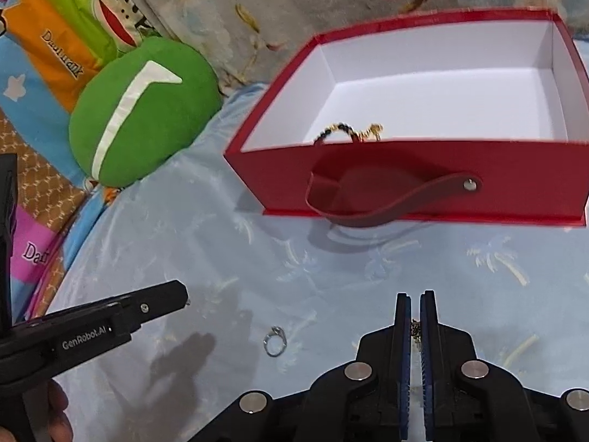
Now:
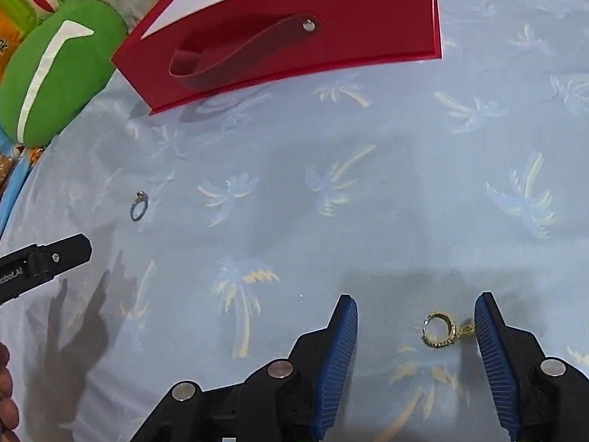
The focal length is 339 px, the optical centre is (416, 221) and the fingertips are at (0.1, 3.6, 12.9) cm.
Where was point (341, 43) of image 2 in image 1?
[495, 202]
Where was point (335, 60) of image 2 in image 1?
[485, 214]
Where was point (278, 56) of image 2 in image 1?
[430, 204]
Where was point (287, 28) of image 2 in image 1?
[447, 184]
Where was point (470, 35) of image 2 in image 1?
out of view
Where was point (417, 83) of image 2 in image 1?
[567, 258]
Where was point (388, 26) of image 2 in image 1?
[546, 195]
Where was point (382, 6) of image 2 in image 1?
[547, 179]
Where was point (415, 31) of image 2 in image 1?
[569, 200]
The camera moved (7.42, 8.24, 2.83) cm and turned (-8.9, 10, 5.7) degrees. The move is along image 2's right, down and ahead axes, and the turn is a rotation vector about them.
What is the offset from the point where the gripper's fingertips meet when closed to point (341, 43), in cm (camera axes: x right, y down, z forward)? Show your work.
Same point in image 1: (495, 202)
Lens distortion: too large to triangulate
Depth ≈ 24.2 cm
Right of the camera ≈ -6.1 cm
Down from the camera ≈ -14.4 cm
From the fingertips = (right, down, depth) - fingertips = (-6.1, -14.4, 24.2) - (0.1, 3.6, 12.9) = (-6.2, -18.0, 11.3) cm
Would the fingertips close on that exact spot? no
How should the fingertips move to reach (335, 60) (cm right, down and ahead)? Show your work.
Same point in image 1: (485, 214)
Lens distortion: too large to triangulate
Depth ≈ 25.8 cm
Right of the camera ≈ -6.9 cm
Down from the camera ≈ -13.7 cm
From the fingertips = (right, down, depth) - fingertips = (-6.9, -13.7, 25.8) - (0.1, 3.6, 12.9) = (-7.0, -17.3, 12.9) cm
Would the fingertips close on that exact spot? no
